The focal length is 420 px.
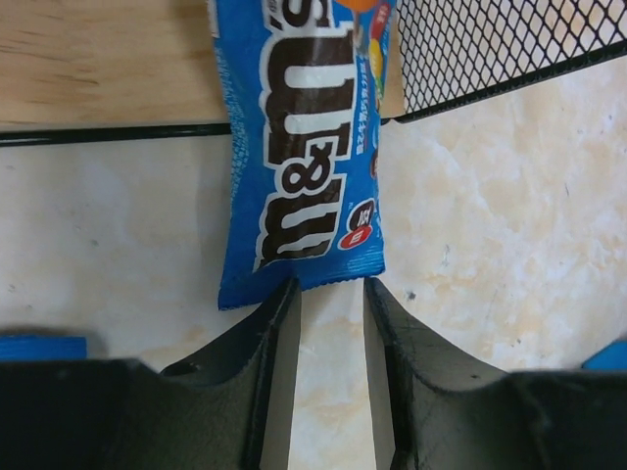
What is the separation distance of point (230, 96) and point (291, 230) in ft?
0.132

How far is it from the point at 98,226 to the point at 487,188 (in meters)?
0.162

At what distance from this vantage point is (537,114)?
0.208 m

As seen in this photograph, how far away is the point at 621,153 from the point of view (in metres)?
0.241

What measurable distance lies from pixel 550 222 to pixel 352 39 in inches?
6.53

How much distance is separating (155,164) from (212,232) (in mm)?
28

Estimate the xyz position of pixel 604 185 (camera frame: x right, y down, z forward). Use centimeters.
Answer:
(16.8, -2.9, 23.6)

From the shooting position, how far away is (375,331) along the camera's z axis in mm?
117

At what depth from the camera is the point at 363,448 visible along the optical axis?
0.172 m

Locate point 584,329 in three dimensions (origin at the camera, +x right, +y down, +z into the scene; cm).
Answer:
(15.5, 5.4, 23.4)

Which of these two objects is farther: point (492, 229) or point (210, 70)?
point (492, 229)

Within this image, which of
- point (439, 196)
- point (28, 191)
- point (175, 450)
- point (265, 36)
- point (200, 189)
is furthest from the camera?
point (439, 196)

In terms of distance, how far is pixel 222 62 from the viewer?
104mm

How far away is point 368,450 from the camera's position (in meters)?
0.173

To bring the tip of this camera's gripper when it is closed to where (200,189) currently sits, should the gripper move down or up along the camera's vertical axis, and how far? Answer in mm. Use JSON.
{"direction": "up", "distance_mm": 34}

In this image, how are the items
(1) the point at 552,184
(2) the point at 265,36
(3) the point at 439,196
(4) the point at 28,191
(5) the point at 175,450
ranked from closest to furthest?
(5) the point at 175,450 < (2) the point at 265,36 < (4) the point at 28,191 < (3) the point at 439,196 < (1) the point at 552,184

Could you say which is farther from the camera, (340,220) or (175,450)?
(340,220)

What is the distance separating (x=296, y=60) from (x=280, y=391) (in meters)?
0.079

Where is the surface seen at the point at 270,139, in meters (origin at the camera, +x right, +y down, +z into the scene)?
(-0.011, -0.024, 0.108)

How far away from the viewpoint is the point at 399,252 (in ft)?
0.574

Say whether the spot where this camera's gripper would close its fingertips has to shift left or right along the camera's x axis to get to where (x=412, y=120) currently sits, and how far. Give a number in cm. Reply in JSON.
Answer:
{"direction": "right", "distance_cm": 3.3}

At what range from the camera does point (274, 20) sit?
0.097 meters

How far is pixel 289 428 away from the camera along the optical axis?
126mm

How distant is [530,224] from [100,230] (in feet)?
0.630

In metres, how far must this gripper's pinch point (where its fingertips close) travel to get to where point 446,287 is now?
0.066

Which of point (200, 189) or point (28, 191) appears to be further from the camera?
point (200, 189)

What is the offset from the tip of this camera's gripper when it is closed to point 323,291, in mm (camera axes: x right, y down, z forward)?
(-2, 2, 12)
